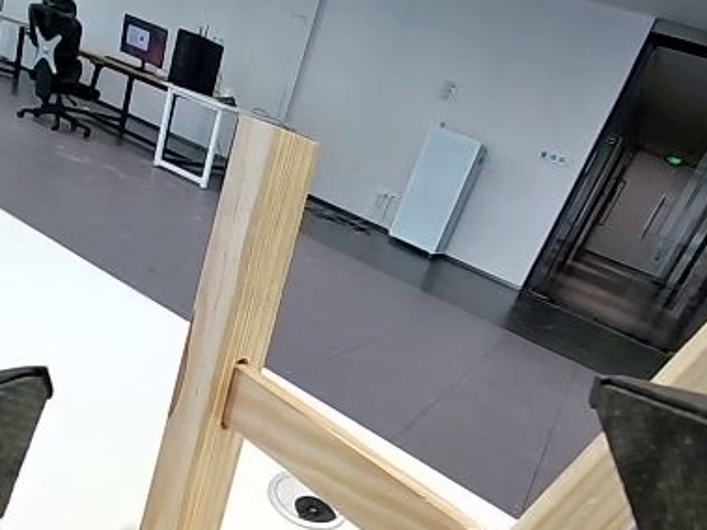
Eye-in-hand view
(1) Please report how much more distance separates the camera from the spot at (200, 362) than from the spot at (459, 521). Answer in meters.
Solution: 0.034 metres.
(2) Which lies at a shorter distance from the camera: the spot at (215, 516) or the spot at (377, 504)?
Solution: The spot at (377, 504).
(3) What's the depth to the spot at (209, 519) (meters)?
Solution: 0.222 metres.
(4) What's the range from the camera to the spot at (200, 394) (meters)?
Solution: 0.205 metres.
(5) From where this photo was taken, how far away is the spot at (185, 398) (meters)?
Solution: 0.207 metres.
(6) Can you estimate how far the spot at (215, 516) is from the spot at (459, 521) (meters)?
Solution: 0.110 metres.
(7) Let me check the distance from the spot at (185, 398) to the spot at (377, 504). Answer in meters.
Solution: 0.082 metres.
